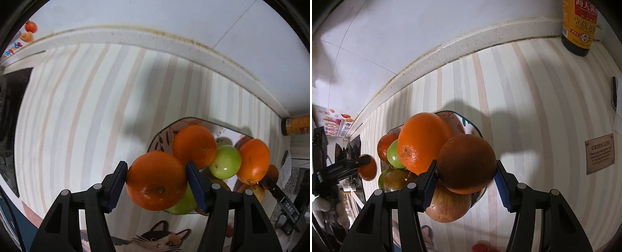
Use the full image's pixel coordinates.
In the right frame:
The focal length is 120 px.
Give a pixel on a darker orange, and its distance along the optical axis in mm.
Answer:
[467,164], 85 mm

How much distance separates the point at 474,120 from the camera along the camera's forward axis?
7.21 inches

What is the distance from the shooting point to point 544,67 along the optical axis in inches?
5.59

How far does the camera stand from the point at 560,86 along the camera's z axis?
12.9 cm

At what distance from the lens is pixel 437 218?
98mm

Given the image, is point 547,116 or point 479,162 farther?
point 547,116

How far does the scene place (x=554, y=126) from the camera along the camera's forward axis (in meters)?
0.13

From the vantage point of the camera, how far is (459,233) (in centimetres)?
16.0

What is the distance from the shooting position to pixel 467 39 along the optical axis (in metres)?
0.17

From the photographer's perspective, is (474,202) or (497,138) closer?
(474,202)

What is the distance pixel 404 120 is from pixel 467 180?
0.789 feet

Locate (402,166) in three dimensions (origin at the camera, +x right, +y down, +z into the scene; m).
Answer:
(-0.107, 0.058, 0.175)

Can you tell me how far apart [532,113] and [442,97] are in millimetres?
160

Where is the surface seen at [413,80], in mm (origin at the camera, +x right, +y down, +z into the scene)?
(-137, -134, 273)

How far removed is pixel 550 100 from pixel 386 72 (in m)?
0.35

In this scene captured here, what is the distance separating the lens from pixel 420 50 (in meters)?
0.20

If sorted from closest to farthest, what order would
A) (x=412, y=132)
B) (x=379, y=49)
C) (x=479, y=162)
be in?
(x=479, y=162)
(x=412, y=132)
(x=379, y=49)

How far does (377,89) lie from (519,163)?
414 millimetres
